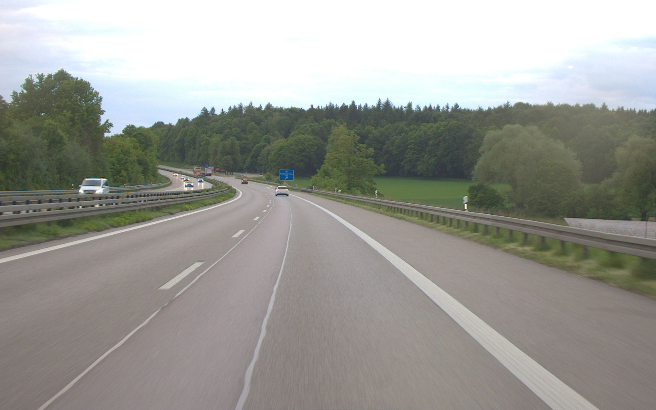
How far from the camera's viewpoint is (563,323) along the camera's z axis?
1296 centimetres

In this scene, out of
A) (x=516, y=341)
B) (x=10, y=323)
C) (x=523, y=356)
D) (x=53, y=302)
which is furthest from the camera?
(x=53, y=302)

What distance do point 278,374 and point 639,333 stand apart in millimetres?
4567

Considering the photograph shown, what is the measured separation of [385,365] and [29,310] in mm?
5588

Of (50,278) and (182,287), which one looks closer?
(182,287)

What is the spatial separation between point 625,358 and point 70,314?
21.0 ft

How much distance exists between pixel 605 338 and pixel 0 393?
609 centimetres

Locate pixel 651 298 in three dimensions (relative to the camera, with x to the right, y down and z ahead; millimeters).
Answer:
(4428, 1317, 15944)

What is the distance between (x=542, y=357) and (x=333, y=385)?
240cm

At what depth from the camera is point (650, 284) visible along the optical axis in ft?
57.2

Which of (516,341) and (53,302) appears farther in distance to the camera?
(53,302)

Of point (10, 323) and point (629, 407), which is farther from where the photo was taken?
point (10, 323)

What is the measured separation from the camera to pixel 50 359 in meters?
9.92

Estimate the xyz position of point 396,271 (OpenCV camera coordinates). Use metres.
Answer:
(1.22, 1.22, 20.26)

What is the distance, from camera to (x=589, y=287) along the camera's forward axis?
690 inches

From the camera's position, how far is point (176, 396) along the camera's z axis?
8416 millimetres

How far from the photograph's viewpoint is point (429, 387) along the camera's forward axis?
28.7 feet

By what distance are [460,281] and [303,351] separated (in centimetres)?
820

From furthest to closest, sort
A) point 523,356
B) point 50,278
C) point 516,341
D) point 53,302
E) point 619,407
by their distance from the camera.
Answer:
point 50,278 → point 53,302 → point 516,341 → point 523,356 → point 619,407

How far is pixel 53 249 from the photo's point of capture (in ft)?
84.4

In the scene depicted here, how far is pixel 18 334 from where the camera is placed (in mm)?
11510

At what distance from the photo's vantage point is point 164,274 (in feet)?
63.2

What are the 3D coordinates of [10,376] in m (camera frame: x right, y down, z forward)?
(-2.46, 1.36, 9.14)
